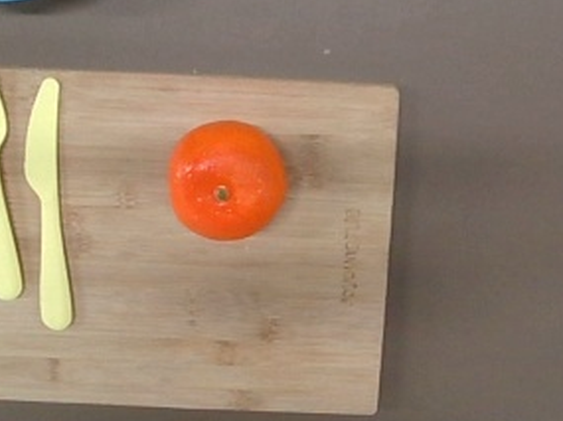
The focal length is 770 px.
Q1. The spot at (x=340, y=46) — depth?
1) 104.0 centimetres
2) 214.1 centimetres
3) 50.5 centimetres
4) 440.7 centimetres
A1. 3

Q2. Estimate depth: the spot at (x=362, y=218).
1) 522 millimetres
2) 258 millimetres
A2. 1

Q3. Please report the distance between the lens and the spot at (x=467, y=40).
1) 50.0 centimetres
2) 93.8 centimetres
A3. 1

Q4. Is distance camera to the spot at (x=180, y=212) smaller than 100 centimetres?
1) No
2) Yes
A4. 2

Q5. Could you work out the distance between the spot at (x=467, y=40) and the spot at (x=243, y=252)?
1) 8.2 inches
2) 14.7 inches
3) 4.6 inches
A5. 1

